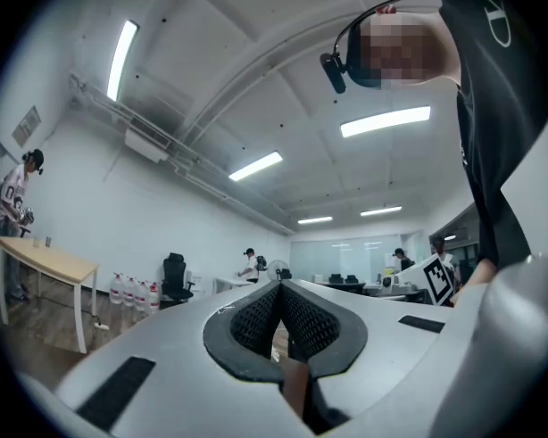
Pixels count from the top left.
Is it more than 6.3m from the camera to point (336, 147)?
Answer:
no
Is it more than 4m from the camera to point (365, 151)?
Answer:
no
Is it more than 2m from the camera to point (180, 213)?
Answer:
yes
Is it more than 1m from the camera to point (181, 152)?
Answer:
yes
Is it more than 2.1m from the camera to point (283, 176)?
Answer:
yes
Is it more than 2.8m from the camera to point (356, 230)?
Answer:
yes
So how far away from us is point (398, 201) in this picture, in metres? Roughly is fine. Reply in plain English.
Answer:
Point (398, 201) has a depth from the camera of 4.0m.
